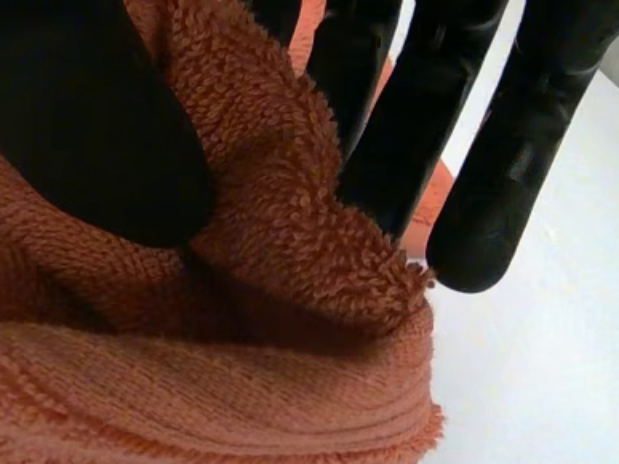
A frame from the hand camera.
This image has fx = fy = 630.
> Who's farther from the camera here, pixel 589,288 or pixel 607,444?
Pixel 589,288
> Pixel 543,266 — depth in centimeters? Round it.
27 centimetres
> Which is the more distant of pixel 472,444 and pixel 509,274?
Pixel 509,274
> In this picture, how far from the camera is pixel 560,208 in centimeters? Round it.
32 centimetres
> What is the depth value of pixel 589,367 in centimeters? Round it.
24 centimetres
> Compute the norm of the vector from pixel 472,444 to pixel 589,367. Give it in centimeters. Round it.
8 centimetres
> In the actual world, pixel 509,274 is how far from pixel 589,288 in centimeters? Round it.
5 centimetres
